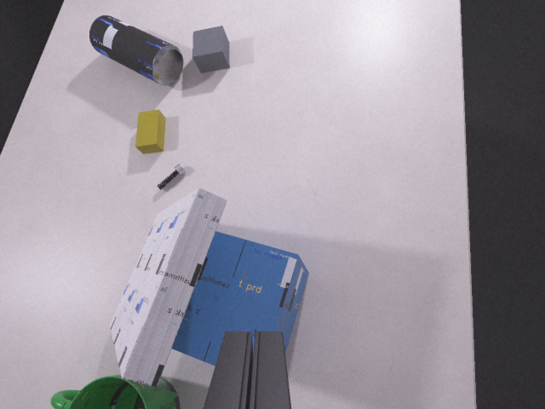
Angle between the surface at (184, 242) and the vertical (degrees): 51 degrees
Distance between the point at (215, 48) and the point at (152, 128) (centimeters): 13.0 cm
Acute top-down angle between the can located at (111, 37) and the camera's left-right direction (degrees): 35 degrees
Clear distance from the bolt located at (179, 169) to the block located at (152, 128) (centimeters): 3.6 cm
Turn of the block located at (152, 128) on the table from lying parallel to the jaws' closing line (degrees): 87 degrees
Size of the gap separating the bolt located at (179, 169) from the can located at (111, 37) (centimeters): 11.9 cm
